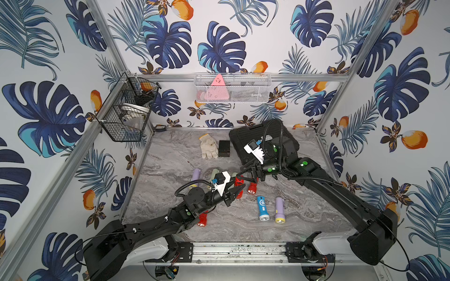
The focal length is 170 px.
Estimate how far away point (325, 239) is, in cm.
59.9
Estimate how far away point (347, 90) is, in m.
0.991
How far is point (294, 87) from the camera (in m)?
1.019
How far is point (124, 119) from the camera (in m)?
0.858
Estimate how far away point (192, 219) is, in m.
0.606
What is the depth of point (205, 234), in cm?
81.5
